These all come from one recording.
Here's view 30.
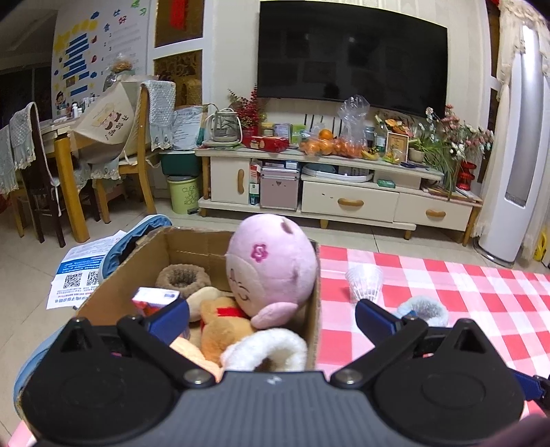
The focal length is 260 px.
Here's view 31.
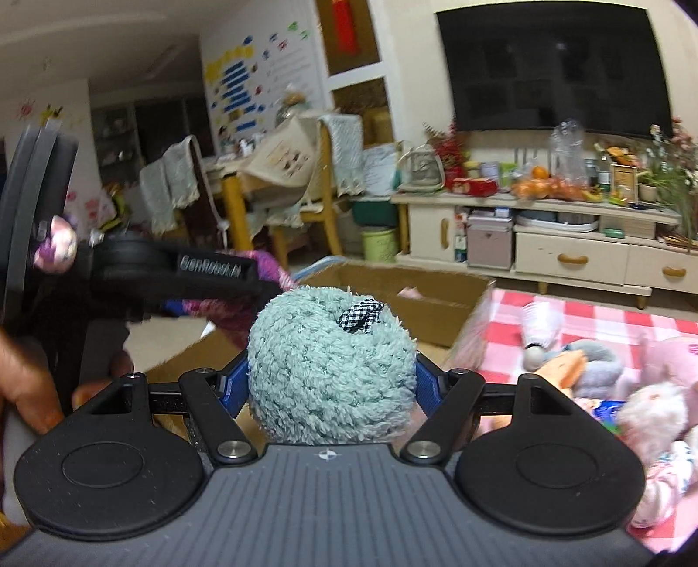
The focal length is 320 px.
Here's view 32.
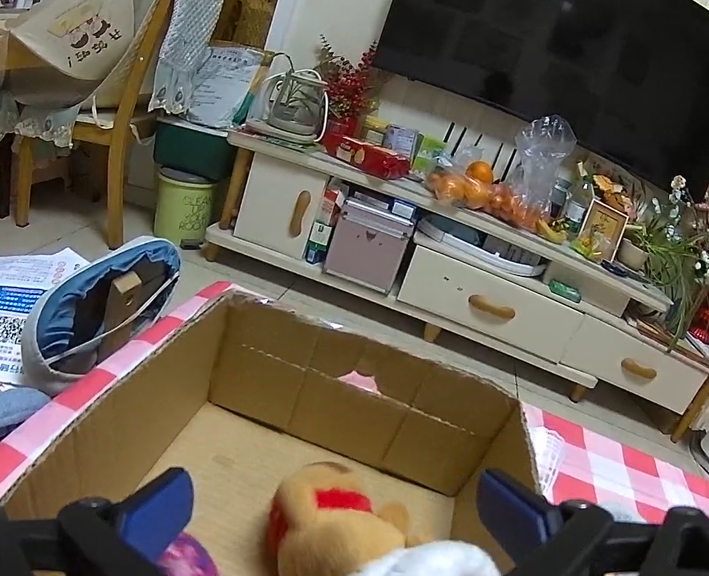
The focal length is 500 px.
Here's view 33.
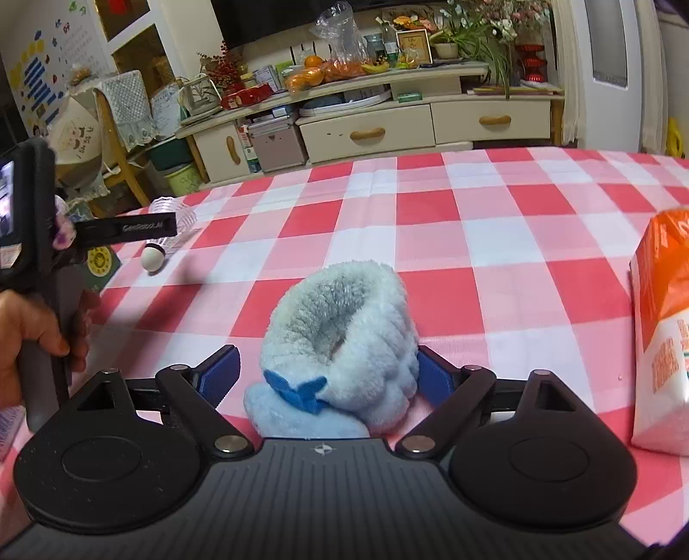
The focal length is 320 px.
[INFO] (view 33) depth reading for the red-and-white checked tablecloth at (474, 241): 0.22 m
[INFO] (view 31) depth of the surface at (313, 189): 1.63 m
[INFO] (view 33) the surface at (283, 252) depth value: 0.27 m
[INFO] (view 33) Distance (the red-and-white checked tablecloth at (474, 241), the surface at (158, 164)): 1.67 m
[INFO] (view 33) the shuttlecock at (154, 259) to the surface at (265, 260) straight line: 0.13 m
